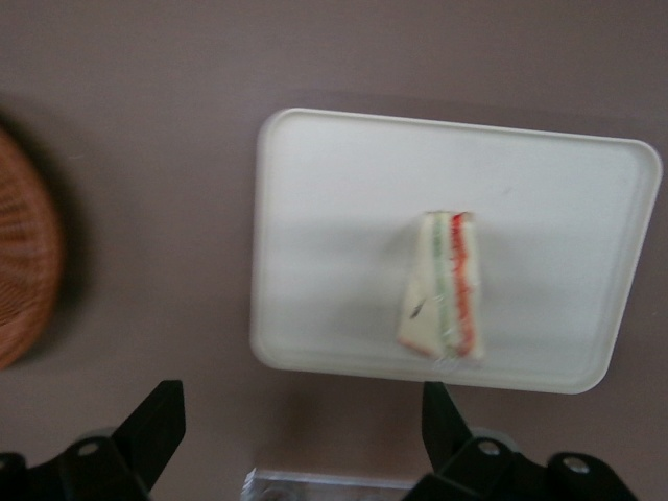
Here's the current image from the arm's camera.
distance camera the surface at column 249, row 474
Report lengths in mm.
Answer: Somewhere near 482 millimeters.
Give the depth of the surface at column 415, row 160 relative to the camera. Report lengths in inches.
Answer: The depth is 15.3 inches.
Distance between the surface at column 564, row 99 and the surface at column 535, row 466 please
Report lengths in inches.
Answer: 14.6 inches or so.
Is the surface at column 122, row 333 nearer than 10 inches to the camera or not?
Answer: no
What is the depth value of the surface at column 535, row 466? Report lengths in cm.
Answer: Roughly 10.4 centimeters from the viewpoint.
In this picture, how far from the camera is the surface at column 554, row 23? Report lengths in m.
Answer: Close to 0.359 meters.
